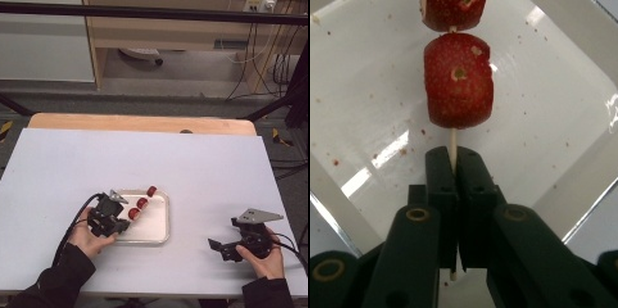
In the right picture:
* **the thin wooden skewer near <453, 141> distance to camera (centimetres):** 9.3
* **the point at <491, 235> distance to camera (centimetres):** 7.4
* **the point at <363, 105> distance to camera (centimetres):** 11.4
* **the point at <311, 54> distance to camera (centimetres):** 11.4
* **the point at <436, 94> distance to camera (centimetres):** 8.4
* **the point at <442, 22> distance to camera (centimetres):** 9.1
